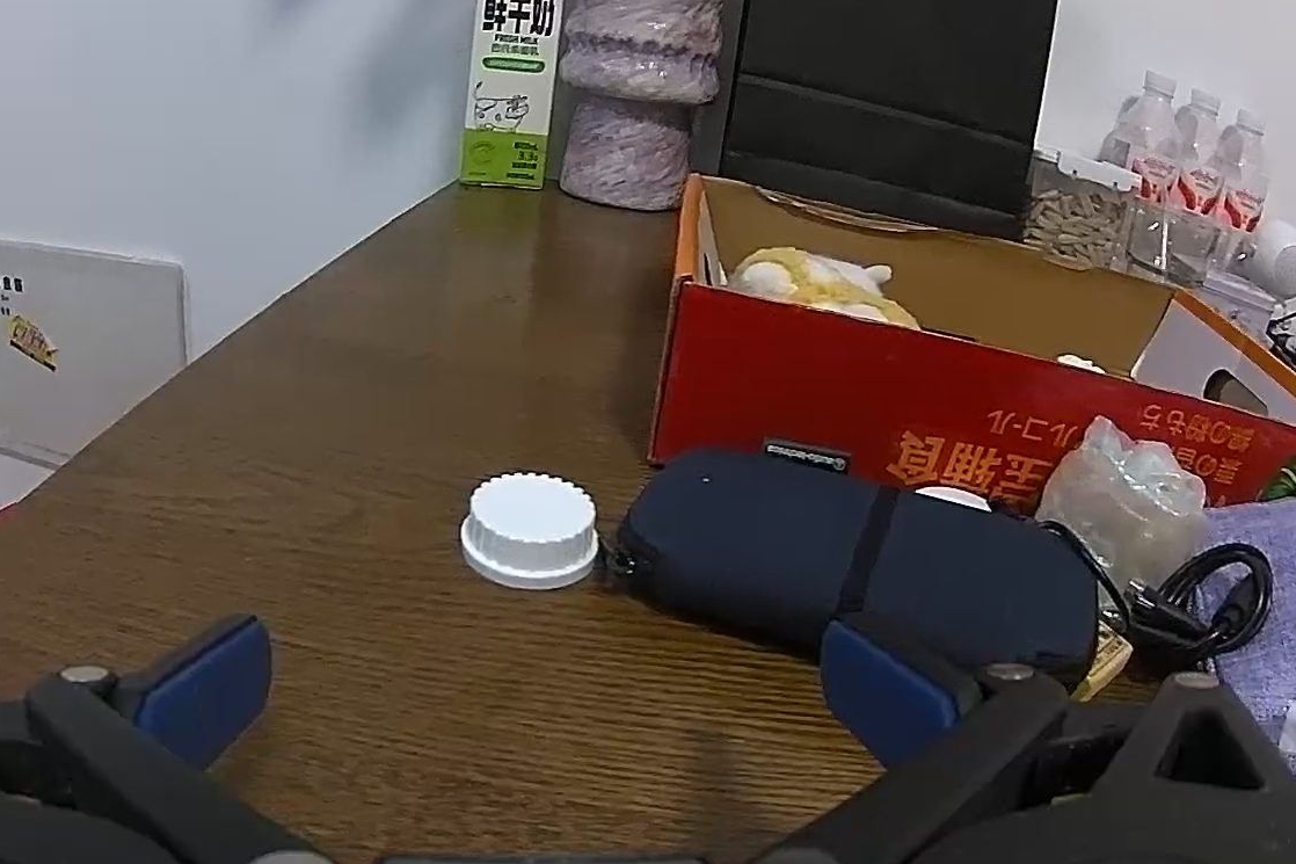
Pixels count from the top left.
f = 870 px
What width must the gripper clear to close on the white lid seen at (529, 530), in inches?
Around 1.6in
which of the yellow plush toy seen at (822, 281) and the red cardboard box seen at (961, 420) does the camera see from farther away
The yellow plush toy
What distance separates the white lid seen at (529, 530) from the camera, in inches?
Around 10.0in
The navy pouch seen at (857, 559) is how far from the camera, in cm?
Around 22.2cm
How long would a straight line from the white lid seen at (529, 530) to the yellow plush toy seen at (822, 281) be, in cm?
Around 20.7cm
